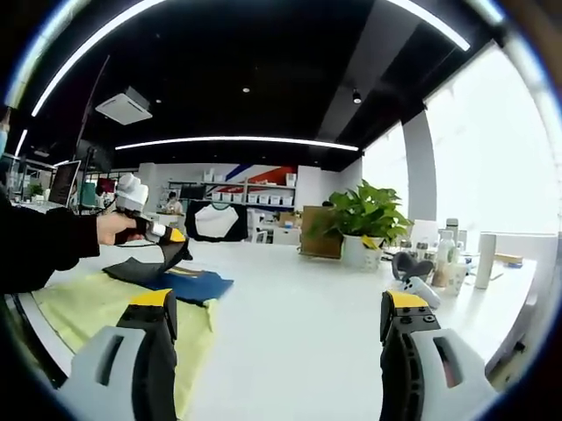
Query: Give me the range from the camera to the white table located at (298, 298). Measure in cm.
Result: Around 39.2 centimeters
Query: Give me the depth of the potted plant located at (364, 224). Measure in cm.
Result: Around 64.8 centimeters
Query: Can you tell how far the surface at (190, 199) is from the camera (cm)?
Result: Around 376.3 centimeters
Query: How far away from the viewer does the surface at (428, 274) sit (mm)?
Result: Around 392 millimeters
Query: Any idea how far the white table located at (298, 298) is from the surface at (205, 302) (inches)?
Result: Around 8.2 inches
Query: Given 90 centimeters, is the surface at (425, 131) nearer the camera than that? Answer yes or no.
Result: No
